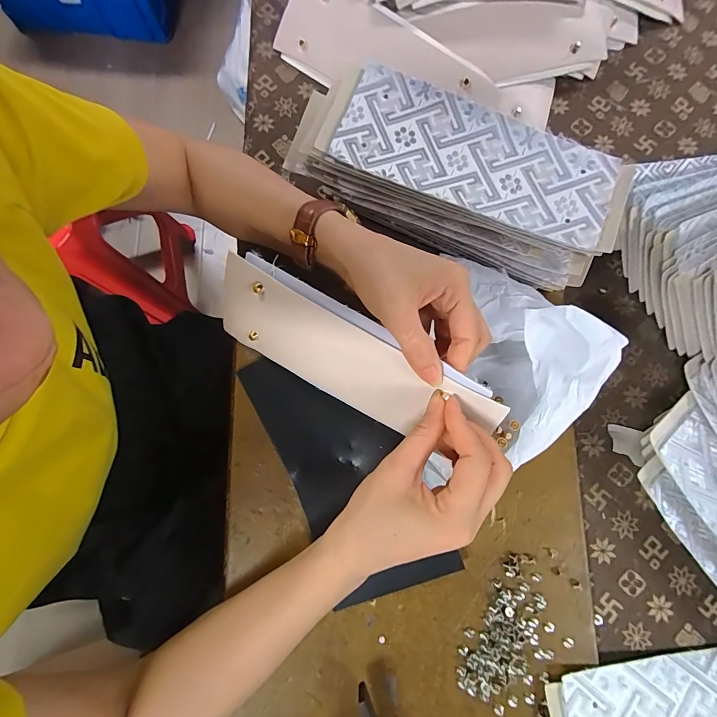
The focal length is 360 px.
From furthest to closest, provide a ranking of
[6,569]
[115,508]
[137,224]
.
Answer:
[137,224]
[115,508]
[6,569]

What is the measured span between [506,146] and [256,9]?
13.72 inches

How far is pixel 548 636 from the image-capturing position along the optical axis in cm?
29.9

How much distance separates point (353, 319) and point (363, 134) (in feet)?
0.502

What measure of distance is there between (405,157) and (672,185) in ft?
0.902

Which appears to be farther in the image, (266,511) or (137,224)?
(137,224)

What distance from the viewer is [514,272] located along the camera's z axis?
1.111 ft

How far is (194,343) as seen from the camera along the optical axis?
517 millimetres

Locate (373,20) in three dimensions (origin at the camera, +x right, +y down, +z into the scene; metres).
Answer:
(0.016, -0.343, 0.381)

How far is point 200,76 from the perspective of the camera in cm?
130.6

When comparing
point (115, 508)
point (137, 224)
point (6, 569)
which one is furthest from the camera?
point (137, 224)

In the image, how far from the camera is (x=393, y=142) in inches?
11.80

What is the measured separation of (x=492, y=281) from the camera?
330 mm

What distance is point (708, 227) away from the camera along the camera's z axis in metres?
0.324

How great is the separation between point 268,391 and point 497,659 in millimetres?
301

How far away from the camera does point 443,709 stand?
0.287 metres

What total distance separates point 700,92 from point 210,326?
69.5 cm

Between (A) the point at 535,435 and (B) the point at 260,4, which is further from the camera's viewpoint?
(B) the point at 260,4

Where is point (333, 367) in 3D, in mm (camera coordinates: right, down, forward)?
(-20, 8, 299)

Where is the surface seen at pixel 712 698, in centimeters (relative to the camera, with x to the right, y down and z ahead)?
(29.5, 28.3, 28.8)

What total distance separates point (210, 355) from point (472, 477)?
0.422m

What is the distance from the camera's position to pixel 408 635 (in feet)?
0.983

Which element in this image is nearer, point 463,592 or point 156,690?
point 156,690
